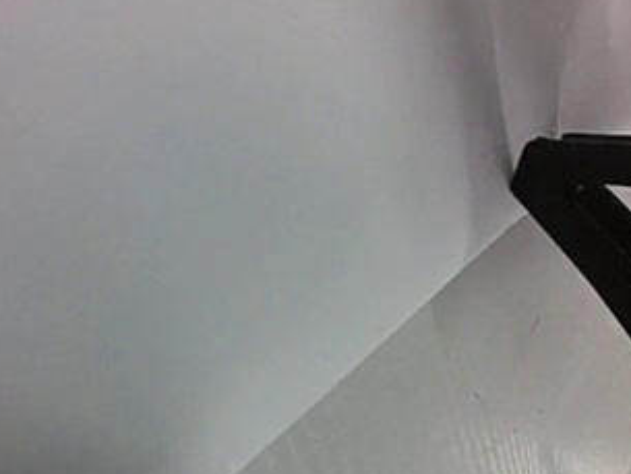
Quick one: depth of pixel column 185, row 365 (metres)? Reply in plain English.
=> The camera is 0.118 m from pixel column 185, row 365.
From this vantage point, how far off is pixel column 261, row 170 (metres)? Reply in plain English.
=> I'd say 0.127 m.
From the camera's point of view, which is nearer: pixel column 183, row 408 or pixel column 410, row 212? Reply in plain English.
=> Pixel column 183, row 408 is the nearer one.
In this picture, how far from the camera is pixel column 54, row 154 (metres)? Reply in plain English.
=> 0.099 m or so.
